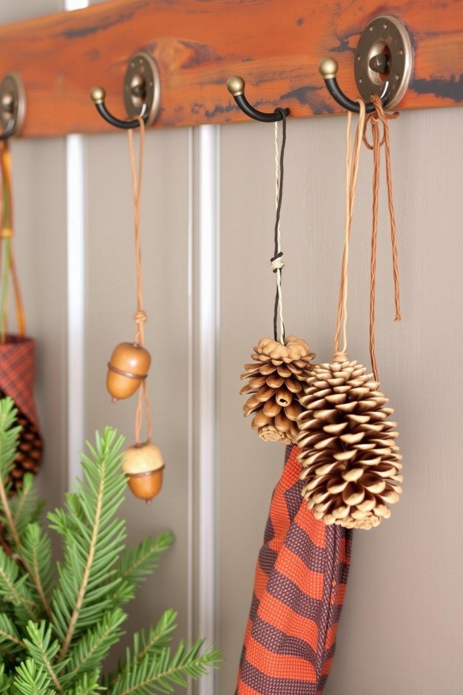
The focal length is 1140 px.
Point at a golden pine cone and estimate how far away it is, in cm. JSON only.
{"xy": [347, 446], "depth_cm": 52.2}
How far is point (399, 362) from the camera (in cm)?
57.4
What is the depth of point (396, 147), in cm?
56.6
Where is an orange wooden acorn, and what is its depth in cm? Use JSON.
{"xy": [127, 370], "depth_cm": 62.5}
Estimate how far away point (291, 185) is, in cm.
60.7
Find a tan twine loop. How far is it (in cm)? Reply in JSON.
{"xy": [138, 258], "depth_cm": 64.8}
